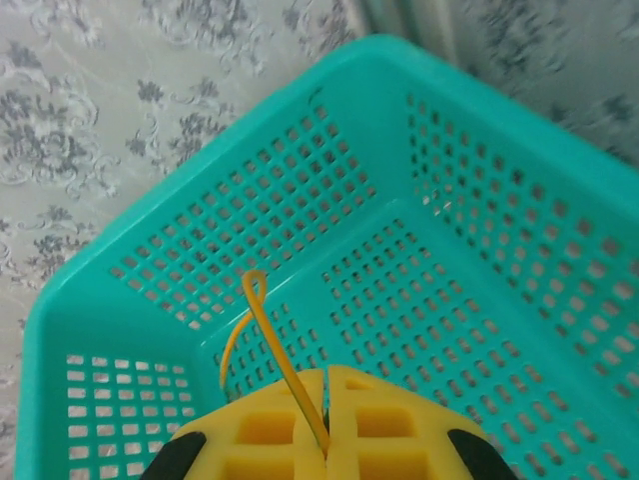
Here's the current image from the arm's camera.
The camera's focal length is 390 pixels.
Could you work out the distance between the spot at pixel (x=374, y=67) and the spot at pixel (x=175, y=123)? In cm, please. That's roughly 11.9 cm.
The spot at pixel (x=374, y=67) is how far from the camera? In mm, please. The spot at pixel (x=374, y=67) sits about 206 mm away.
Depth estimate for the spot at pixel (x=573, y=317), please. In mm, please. 173 mm from the camera.
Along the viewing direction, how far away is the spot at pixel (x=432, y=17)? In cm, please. 21.6 cm from the camera.
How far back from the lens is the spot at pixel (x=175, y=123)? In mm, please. I'd estimate 228 mm.
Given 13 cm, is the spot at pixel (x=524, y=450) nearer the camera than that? no
